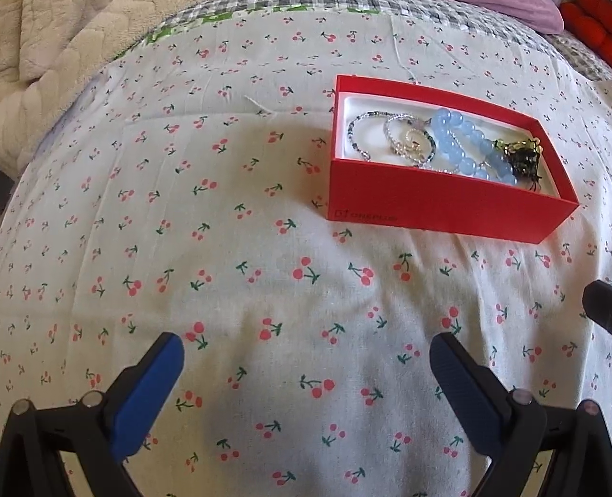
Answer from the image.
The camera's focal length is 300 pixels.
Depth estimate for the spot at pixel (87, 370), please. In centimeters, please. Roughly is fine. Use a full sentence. The picture puts the spot at pixel (87, 370) at a depth of 15 centimeters.
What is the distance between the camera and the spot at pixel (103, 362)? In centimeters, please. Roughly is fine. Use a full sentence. The spot at pixel (103, 362) lies at roughly 15 centimeters from the camera.
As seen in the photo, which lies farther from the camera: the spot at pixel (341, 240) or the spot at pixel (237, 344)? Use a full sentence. Of the two, the spot at pixel (341, 240) and the spot at pixel (237, 344), the farther is the spot at pixel (341, 240).
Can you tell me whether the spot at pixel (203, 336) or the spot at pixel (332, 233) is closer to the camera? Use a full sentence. Depth-wise, of the spot at pixel (203, 336) and the spot at pixel (332, 233), the nearer is the spot at pixel (203, 336).
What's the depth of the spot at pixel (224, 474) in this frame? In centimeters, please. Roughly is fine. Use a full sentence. The camera is separated from the spot at pixel (224, 474) by 12 centimeters.
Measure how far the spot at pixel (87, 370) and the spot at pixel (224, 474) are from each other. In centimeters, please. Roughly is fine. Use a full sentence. The direct distance between the spot at pixel (87, 370) and the spot at pixel (224, 474) works out to 12 centimeters.
